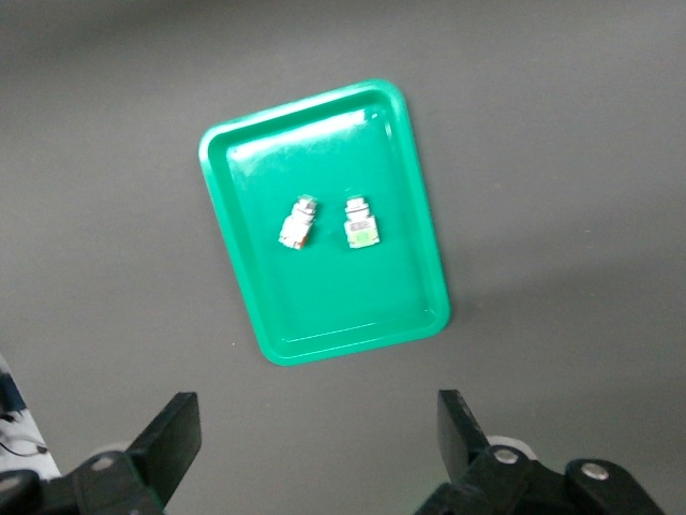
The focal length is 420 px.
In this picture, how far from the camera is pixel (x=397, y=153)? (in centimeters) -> Pixel (x=397, y=153) sits about 52.5 cm away.
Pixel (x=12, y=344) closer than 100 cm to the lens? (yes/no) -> Yes.
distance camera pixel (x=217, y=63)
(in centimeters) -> 52.3 cm from the camera.
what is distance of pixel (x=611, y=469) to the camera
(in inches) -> Roughly 3.8 in from the viewpoint.
